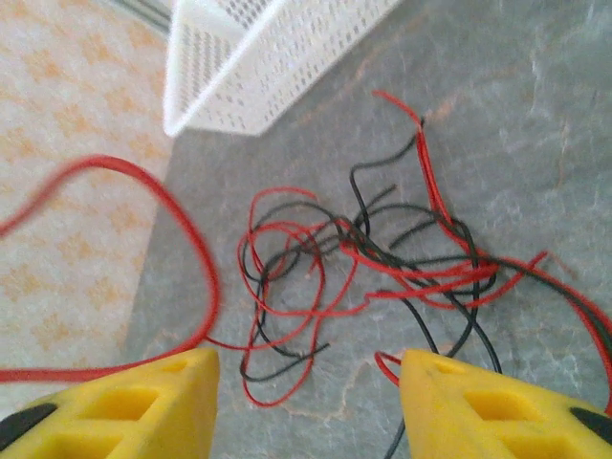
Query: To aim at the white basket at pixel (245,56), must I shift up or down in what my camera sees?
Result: Up.
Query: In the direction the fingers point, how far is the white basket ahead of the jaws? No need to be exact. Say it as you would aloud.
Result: Two hundred seventy-nine millimetres.
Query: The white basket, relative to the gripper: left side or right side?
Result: Left.
